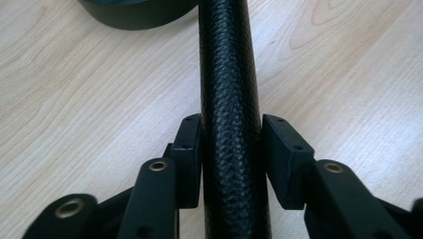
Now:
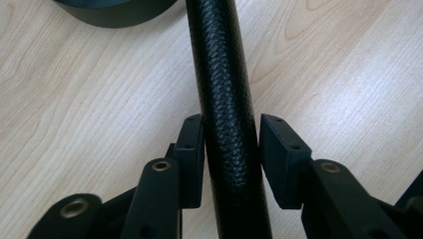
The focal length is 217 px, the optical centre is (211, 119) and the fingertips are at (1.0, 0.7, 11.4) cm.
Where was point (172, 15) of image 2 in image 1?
[183, 22]
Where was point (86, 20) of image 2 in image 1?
[105, 21]
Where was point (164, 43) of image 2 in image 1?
[172, 45]
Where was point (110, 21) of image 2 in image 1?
[126, 22]
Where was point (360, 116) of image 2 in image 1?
[368, 127]
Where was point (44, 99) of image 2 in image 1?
[50, 87]
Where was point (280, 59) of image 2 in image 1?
[284, 66]
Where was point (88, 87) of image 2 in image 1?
[93, 79]
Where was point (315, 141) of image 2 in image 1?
[320, 149]
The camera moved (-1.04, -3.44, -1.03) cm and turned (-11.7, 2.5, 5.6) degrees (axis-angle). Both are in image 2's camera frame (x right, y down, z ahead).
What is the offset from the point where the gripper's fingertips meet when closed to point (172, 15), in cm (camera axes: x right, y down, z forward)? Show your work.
Match in image 1: (183, 22)
Lens distortion: small
Without the rotation = (183, 22) rotated by (11.7, -2.5, -5.6) degrees = (156, -34)
Shift in y = -34 - 15 = -49 px
Pixels from centre = -34 - 119 = -153 px
Depth = (focal length * move down - pixels from centre * move ahead) / shift = (217 * (-3.44) - (-153) * (-1.03)) / (-49) = (-746.48 - 157.59) / (-49) = -904.07 / (-49) = 18.5 cm
Right of the camera = (x - centre x) * depth / focal length = (172 - 211) * 18.5 / 217 = -3.3 cm
Down from the camera = (y - centre y) * depth / focal length = (15 - 119) * 18.5 / 217 = -8.9 cm
From the fingertips = (right, down, depth) - fingertips = (-3.3, -8.9, 18.5) - (1.0, 0.7, 11.4) = (-4.3, -9.6, 7.1) cm
Would the fingertips close on that exact spot? no
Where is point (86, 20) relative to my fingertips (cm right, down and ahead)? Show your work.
Match in image 1: (105, 21)
Lens distortion: small
Without the rotation = (105, 21) rotated by (11.7, -2.5, -5.6) degrees = (66, -28)
Shift in y = -28 - 20 = -48 px
Pixels from centre = -28 - 119 = -147 px
Depth = (focal length * move down - pixels from centre * move ahead) / shift = (217 * (-3.44) - (-147) * (-1.03)) / (-48) = (-746.48 - 151.41) / (-48) = -897.89 / (-48) = 18.7 cm
Right of the camera: about -10.9 cm
Down from the camera: about -8.7 cm
From the fingertips = (right, down, depth) - fingertips = (-10.9, -8.7, 18.7) - (1.0, 0.7, 11.4) = (-11.9, -9.4, 7.3) cm
Would the fingertips close on that exact spot? no
